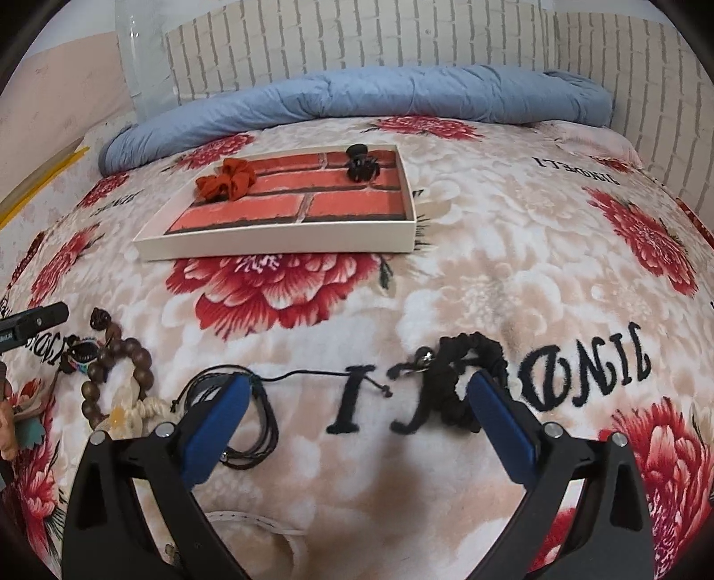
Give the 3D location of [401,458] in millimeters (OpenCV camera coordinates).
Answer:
(24, 91, 130)

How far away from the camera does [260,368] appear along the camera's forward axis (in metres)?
0.18

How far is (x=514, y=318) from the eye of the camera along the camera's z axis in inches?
7.35

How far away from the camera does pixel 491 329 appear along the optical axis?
186mm

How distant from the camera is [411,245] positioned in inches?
9.58

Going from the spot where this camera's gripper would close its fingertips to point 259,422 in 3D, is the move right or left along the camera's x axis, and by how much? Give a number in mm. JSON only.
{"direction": "left", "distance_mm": 61}

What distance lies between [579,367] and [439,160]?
36.2cm

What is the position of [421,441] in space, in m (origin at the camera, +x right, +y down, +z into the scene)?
(0.035, 0.084, 0.136)

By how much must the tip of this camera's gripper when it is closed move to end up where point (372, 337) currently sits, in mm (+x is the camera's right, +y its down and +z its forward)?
(9, -5, 62)

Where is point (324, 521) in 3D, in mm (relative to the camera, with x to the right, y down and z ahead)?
(-17, 118, 105)

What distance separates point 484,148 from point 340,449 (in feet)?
1.82

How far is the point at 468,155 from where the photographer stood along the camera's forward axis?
0.41m

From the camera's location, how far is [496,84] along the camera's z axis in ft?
1.89

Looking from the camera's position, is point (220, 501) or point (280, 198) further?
point (280, 198)

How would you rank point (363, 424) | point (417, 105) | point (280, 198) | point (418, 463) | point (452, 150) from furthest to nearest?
point (417, 105), point (452, 150), point (280, 198), point (363, 424), point (418, 463)

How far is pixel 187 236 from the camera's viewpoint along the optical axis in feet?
0.80

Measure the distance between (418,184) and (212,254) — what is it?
0.28 metres

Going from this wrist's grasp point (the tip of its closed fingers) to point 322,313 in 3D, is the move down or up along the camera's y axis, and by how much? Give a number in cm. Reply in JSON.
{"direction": "up", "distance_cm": 2.1}

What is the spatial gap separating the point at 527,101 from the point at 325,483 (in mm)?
961

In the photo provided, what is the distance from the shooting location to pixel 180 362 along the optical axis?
0.18 m

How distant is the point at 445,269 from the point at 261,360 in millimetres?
169

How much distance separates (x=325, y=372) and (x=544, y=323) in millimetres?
169

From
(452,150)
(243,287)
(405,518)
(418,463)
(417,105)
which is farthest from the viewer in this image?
(417,105)

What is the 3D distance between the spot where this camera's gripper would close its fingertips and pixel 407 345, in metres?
0.07

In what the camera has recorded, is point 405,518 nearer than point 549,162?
Yes

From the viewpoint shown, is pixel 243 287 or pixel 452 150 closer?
pixel 243 287

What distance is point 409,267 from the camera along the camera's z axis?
0.24 m
